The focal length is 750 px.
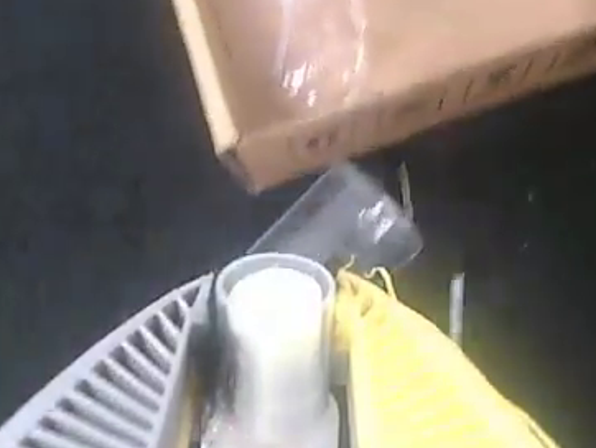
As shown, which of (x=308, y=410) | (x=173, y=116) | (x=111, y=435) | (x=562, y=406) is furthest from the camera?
(x=173, y=116)

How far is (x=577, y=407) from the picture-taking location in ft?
0.836

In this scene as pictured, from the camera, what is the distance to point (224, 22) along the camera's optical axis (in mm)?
313

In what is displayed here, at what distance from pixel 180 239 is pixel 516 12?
0.529ft

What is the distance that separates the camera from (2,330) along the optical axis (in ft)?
0.951

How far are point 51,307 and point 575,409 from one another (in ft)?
0.634

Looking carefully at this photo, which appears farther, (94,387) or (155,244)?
(155,244)

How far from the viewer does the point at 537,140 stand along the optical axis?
0.281 metres

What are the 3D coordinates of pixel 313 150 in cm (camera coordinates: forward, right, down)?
(27.7, 0.6, -2.7)

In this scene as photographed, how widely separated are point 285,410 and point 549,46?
185mm

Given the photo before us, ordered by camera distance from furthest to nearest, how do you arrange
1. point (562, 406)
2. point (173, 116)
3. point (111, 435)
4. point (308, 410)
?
point (173, 116), point (562, 406), point (308, 410), point (111, 435)

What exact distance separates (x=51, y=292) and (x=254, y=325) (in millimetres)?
195

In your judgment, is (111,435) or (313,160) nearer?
(111,435)

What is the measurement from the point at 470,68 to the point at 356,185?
6.3 centimetres

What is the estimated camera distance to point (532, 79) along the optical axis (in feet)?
0.914

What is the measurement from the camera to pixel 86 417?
0.098m

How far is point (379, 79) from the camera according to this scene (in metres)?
0.295

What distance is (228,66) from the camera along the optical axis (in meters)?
0.293

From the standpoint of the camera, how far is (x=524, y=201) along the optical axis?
0.275m

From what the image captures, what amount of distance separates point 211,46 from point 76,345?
122mm

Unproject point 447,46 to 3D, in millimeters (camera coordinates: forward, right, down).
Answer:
(295, 60, -71)

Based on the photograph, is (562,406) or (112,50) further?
(112,50)

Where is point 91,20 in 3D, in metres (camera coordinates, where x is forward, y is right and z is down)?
(0.325, -0.090, -0.089)
